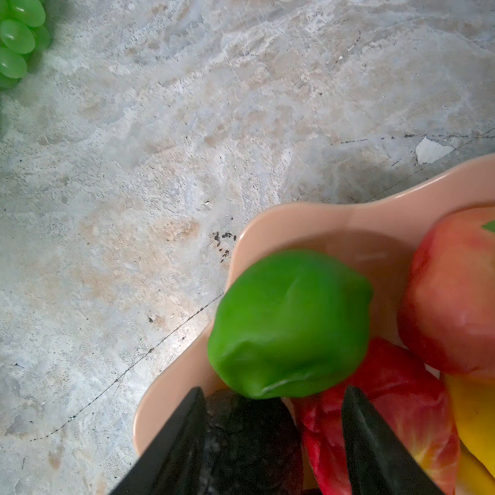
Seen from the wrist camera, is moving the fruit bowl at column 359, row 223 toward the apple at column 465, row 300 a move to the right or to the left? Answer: right
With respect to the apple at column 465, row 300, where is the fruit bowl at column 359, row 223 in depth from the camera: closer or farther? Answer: farther
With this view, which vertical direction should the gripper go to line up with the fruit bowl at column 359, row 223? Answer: up
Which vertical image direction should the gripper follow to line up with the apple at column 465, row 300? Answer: up
